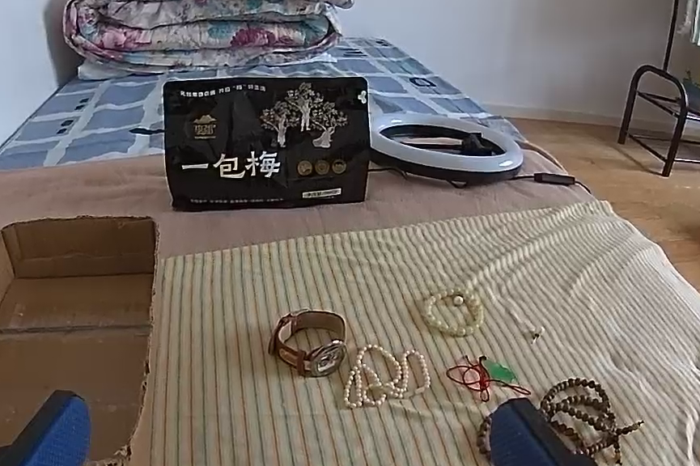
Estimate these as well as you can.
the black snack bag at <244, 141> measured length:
23.6 centimeters
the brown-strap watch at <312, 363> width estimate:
5.7 centimeters
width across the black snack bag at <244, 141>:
15.1 centimeters
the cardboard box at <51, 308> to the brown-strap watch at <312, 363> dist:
24.2 centimeters
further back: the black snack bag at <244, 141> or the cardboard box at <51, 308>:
the black snack bag
